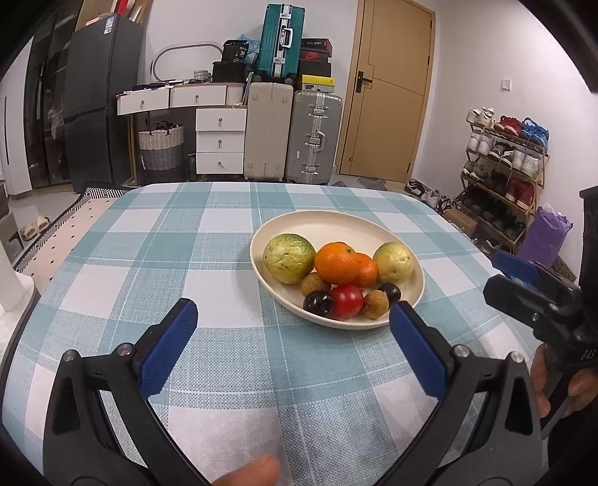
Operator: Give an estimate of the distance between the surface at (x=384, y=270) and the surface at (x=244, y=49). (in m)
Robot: 1.8 metres
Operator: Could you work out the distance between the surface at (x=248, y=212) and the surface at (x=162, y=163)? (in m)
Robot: 1.6 metres
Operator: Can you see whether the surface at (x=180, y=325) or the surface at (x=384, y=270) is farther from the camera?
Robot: the surface at (x=384, y=270)
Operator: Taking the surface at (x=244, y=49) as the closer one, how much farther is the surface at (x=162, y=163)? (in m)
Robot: 0.3 metres
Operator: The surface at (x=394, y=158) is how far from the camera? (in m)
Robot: 2.3 metres
